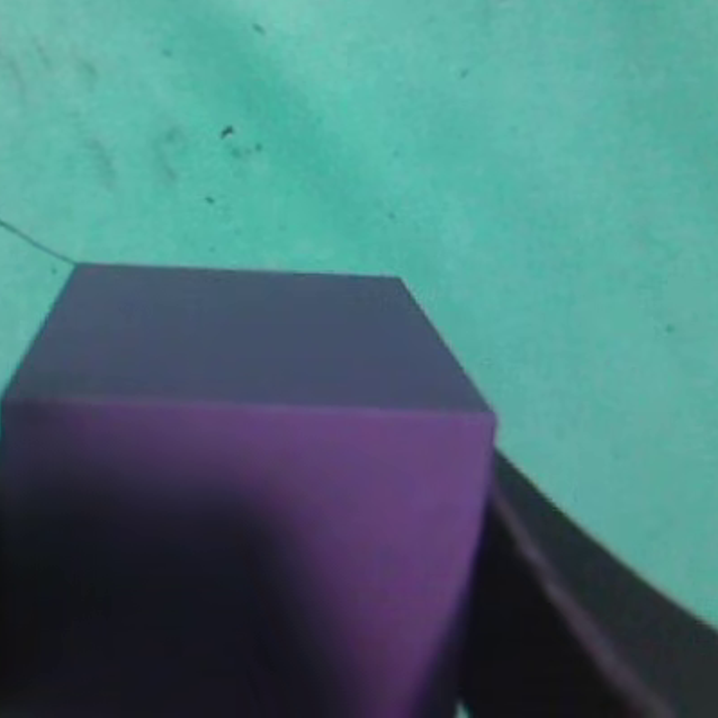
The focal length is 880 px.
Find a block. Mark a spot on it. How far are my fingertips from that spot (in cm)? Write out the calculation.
Where the fingertips would meet: at (231, 438), depth ≈ 12.1 cm
Block: at (245, 456), depth ≈ 9.2 cm
Forward = object depth − fingertip depth = 9.2 − 12.1 = -2.9 cm
Right of the fingertips ≈ 0.2 cm
Down from the fingertips ≈ -0.4 cm
Total distance = √(forward² + right² + down²) = √((-2.9)² + 0.2² + (-0.4)²) = 2.9 cm
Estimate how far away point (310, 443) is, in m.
0.09
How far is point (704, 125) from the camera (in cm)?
15.3
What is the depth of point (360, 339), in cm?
11.8
